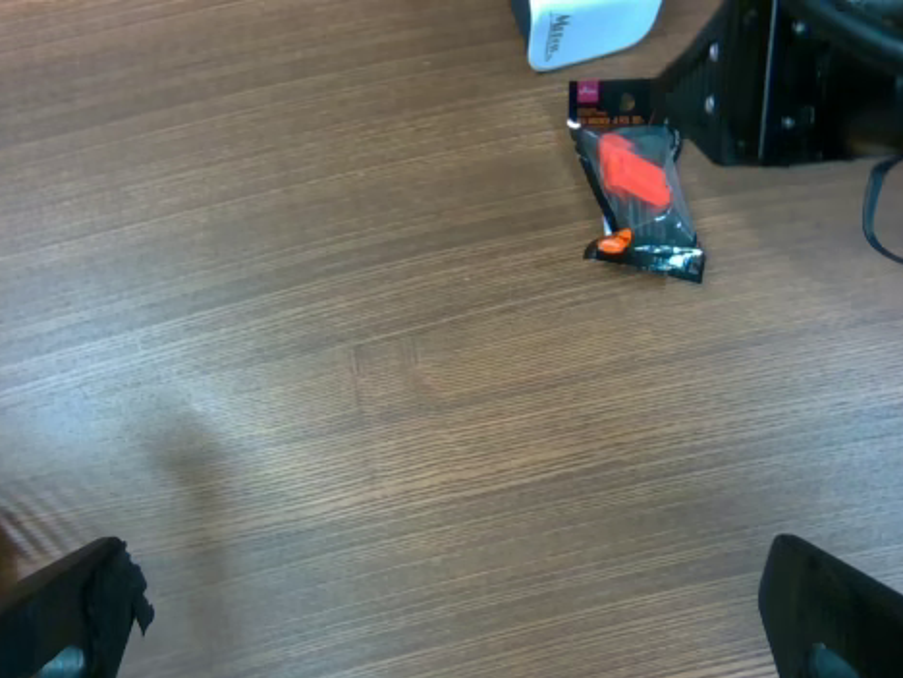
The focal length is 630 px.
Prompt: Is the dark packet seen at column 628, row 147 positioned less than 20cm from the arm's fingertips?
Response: no

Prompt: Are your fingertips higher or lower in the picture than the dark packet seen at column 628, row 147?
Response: lower

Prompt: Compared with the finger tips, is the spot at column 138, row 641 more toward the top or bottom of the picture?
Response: bottom

